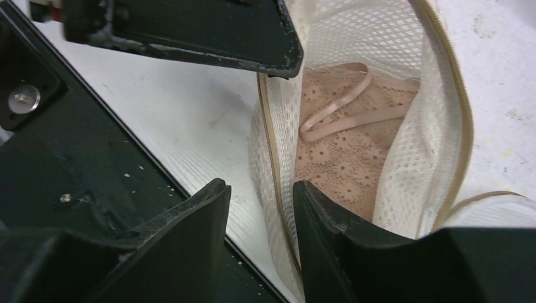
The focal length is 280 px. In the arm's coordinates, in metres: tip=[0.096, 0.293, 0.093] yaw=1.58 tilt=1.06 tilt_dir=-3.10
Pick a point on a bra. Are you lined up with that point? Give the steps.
Bra: at (341, 158)
Going straight down, the gripper lands at: (269, 192)
Error right in the picture ≈ 0.056 m
Error up in the picture ≈ 0.023 m
Picture right, in the arm's axes = (cos(yaw), sin(yaw)) = (cos(1.58), sin(1.58)) = (-0.009, 1.000)
Picture up, in the arm's axes = (-sin(yaw), cos(yaw)) = (-1.000, -0.009)
Move = error right · picture right + error up · picture up = 0.056 · (-0.009, 1.000) + 0.023 · (-1.000, -0.009) = (-0.024, 0.056) m
Target = tip + move = (0.096, 0.293) + (-0.024, 0.056) = (0.072, 0.349) m
Length of the move = √((-0.024)² + 0.056²) = 0.061 m
Lined up (within 0.02 m)? 0.061 ≥ 0.02, so no
